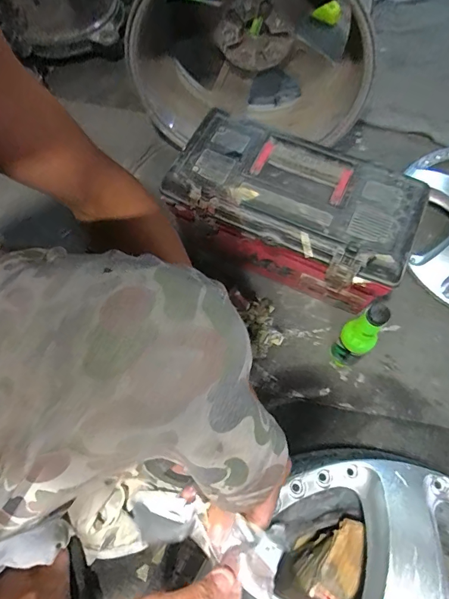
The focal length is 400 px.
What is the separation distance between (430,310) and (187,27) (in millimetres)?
746

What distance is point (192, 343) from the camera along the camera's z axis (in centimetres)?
19.1

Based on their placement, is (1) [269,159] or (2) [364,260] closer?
(2) [364,260]

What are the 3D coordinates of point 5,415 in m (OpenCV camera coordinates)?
(-0.119, 0.063, 0.214)

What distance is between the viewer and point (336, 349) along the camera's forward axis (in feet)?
2.243

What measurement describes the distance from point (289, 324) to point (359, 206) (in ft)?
0.836

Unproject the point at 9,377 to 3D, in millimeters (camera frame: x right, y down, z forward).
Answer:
(-117, 42, 215)

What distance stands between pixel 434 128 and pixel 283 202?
0.602 m

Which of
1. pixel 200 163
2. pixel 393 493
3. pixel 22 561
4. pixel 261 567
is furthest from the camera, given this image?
pixel 200 163

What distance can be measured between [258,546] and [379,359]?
50.0cm

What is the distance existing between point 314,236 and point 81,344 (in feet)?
1.636

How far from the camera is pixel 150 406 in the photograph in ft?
0.591

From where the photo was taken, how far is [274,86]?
44.15 inches

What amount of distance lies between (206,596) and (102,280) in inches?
9.40

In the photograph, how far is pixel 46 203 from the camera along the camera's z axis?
818 millimetres

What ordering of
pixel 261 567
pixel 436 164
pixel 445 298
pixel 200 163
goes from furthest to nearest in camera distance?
1. pixel 436 164
2. pixel 445 298
3. pixel 200 163
4. pixel 261 567

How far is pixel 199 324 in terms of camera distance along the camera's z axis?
19.6cm

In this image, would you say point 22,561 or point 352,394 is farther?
point 352,394

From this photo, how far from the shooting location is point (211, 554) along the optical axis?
328mm

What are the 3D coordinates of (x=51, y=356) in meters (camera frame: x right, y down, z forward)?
(-0.083, 0.027, 0.191)

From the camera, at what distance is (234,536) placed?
0.331 m

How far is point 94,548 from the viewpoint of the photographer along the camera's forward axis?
0.602 m
